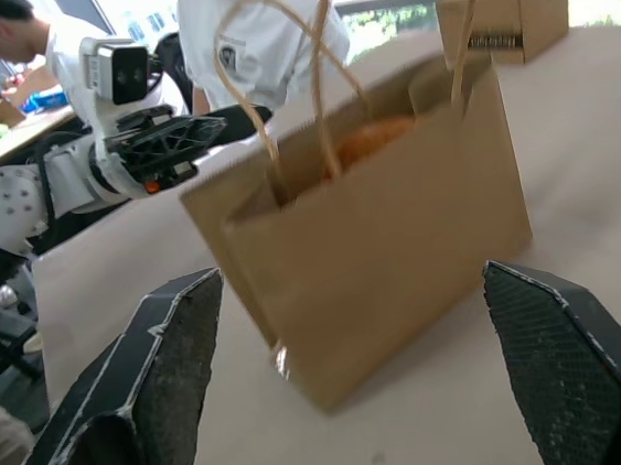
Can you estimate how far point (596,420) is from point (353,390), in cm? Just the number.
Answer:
22
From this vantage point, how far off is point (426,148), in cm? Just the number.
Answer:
24
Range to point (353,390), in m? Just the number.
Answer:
0.28
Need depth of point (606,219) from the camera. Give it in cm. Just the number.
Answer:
31
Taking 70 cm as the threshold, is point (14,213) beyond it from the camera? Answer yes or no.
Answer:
no
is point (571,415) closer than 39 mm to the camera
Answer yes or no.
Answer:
no
